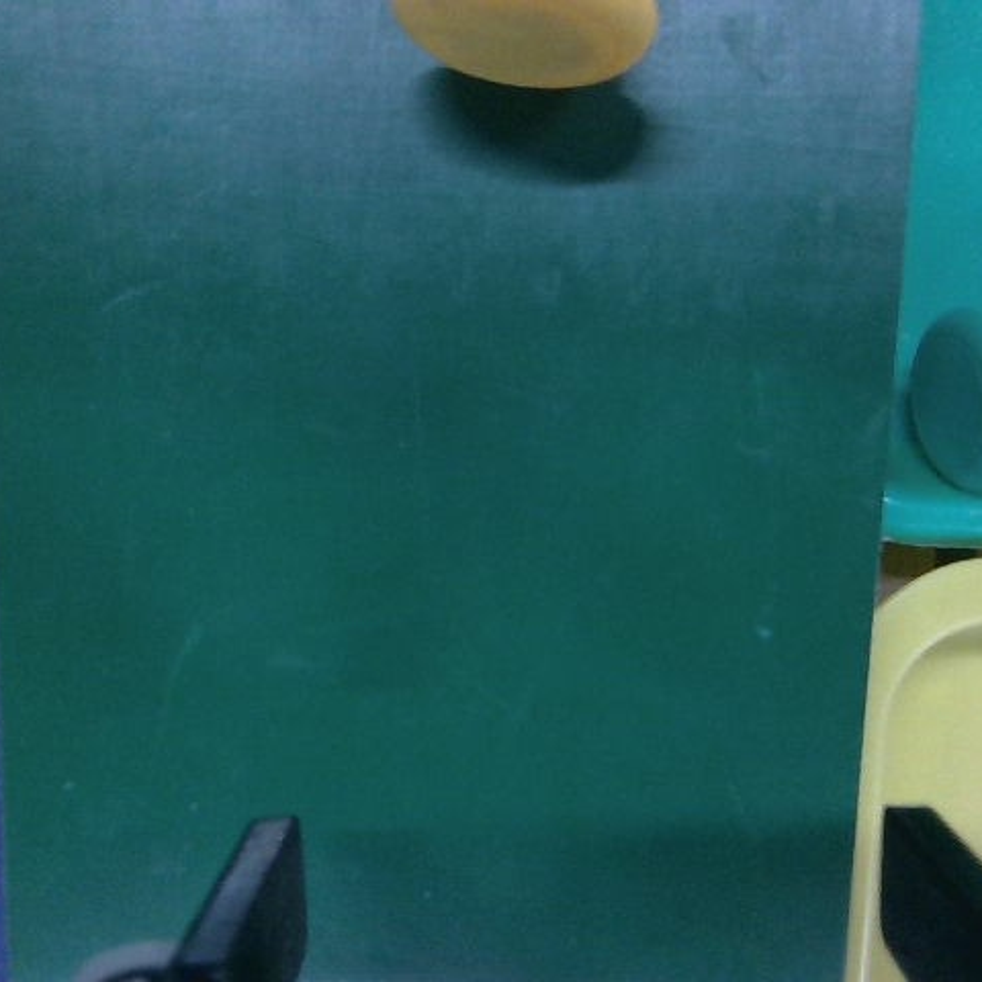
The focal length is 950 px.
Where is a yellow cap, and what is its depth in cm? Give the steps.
Pixel: (522, 39)
Endpoints: (418, 45), (649, 45)
Size in the image = 649 − 418 = 231 px
True size ≈ 3.5 cm
Depth = focal length × true size ÷ size in the image = 950 × 3.5 ÷ 231 = 14.4 cm
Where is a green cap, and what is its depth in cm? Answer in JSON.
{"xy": [970, 399], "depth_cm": 19.8}
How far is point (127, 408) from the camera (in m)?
0.156
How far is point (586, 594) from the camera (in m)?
0.162
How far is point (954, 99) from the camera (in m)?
0.219
